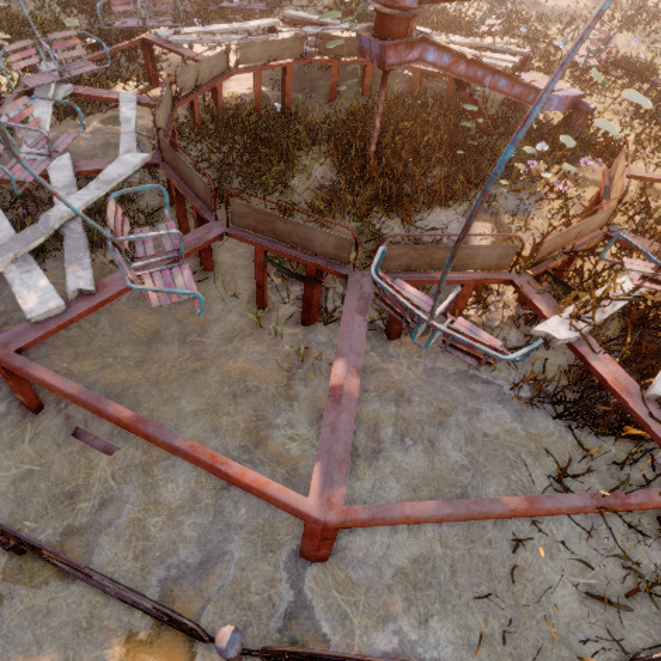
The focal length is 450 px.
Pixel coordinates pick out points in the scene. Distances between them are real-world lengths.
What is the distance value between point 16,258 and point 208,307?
90.3 inches

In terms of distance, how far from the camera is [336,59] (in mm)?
9355

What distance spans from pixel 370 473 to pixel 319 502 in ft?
4.02

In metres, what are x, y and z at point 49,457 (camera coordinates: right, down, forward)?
(-2.69, 1.21, 4.14)

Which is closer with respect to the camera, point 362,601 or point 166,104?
point 362,601

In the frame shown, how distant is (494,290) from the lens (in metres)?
5.89

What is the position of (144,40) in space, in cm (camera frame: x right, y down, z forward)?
(-394, -611, 933)

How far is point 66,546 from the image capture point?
363cm

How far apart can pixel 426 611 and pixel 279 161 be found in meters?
7.04

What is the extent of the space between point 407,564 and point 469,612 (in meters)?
0.57

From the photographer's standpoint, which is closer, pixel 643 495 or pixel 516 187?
pixel 643 495

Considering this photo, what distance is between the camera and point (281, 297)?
19.7 feet

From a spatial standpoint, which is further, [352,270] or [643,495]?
[352,270]

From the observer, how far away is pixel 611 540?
13.3 ft

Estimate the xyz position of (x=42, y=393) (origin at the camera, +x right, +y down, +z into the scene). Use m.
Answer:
(-3.01, 0.65, 4.53)

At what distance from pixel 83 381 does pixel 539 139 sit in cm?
928

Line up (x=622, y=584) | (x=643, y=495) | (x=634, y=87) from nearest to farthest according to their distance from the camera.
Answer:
(x=643, y=495) → (x=622, y=584) → (x=634, y=87)

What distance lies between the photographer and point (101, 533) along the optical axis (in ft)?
12.2

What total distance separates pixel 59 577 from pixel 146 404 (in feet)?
5.74

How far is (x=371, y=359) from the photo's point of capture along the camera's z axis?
5.47 m

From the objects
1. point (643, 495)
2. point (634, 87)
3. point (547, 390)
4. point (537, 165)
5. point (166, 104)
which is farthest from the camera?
point (634, 87)

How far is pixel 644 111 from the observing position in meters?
10.5

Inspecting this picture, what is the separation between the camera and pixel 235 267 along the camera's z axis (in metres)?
6.65
